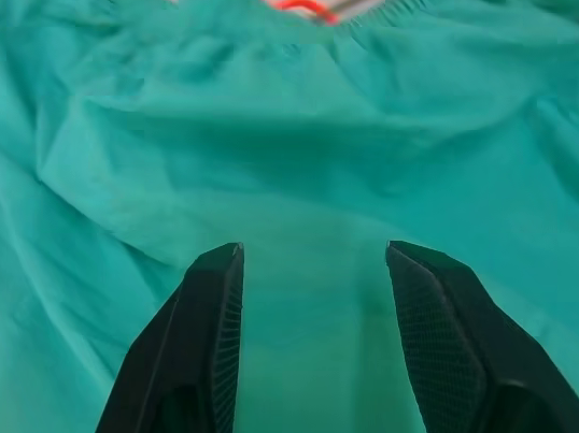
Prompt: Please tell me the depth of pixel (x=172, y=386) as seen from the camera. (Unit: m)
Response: 0.061 m

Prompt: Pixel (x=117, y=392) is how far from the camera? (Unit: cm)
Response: 6.1 cm

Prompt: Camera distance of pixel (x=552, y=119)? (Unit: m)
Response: 0.146 m

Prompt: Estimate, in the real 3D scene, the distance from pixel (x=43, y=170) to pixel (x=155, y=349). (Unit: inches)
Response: 4.0 in

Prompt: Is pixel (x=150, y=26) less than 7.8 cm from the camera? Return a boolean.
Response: false

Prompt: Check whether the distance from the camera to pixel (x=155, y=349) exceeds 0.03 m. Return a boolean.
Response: true

